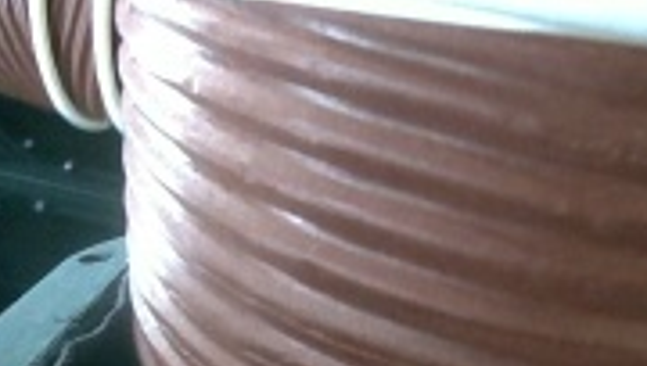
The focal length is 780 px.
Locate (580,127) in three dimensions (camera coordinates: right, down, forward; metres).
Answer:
(0.015, -0.003, 0.044)

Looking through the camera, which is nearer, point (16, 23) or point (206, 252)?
point (206, 252)

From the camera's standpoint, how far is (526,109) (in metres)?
0.045

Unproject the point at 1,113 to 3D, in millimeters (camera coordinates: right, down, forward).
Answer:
(-578, -125, 1526)

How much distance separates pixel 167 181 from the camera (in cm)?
6.1

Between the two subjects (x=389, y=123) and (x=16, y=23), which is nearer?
(x=389, y=123)

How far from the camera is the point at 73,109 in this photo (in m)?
0.202

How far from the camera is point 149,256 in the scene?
2.62 inches

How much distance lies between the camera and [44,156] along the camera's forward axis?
1.539 metres

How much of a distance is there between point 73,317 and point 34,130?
5.102ft

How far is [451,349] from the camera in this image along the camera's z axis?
50 mm

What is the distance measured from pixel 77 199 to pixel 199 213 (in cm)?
150.1

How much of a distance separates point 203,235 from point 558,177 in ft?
0.086

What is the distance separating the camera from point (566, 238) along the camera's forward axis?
47 millimetres

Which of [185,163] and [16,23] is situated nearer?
[185,163]

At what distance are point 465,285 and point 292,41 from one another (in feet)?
0.061

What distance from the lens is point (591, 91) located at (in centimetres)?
4.4

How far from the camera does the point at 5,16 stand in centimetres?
19.1

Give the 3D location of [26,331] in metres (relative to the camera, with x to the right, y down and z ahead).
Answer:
(-0.026, 0.014, 0.074)

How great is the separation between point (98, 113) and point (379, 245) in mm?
164
